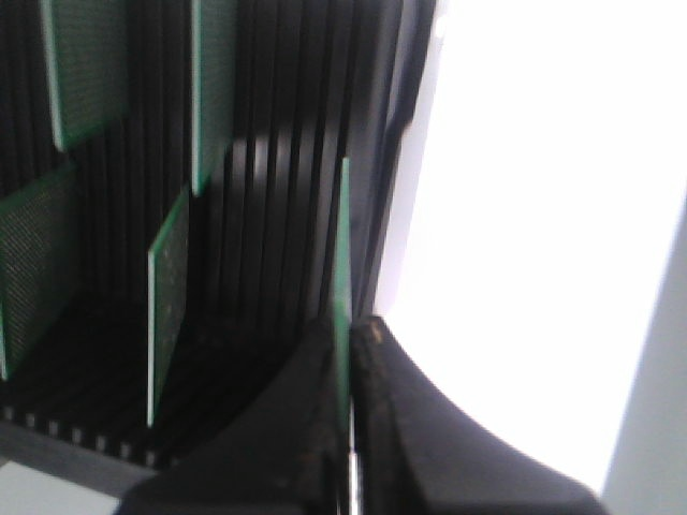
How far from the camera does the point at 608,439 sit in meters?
0.229

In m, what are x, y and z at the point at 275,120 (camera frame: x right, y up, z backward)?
(-0.027, 0.045, -0.208)

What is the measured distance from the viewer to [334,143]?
0.665 ft

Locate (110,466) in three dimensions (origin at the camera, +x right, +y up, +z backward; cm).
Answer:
(-7.8, -7.7, -17.6)

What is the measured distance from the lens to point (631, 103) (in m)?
0.201

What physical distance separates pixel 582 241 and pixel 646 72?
0.068 metres

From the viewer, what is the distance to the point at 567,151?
210mm

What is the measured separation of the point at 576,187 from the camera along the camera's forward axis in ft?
0.695

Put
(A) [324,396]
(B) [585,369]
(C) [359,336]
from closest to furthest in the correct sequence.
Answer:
(A) [324,396] → (C) [359,336] → (B) [585,369]

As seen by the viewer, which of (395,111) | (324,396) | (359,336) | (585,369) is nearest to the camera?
(324,396)

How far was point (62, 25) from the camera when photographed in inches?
5.89

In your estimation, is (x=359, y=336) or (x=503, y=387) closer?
(x=359, y=336)

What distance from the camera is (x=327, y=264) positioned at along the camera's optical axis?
0.712ft

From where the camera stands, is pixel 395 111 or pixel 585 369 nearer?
pixel 395 111

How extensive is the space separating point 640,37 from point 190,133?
0.176 metres

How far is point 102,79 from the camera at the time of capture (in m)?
0.184

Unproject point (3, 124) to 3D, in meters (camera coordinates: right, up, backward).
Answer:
(-0.153, 0.049, -0.238)

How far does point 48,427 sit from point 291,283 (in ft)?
0.327

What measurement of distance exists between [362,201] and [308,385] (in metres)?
0.122

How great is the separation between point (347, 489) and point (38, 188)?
0.561ft

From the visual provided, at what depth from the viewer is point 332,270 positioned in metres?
0.217
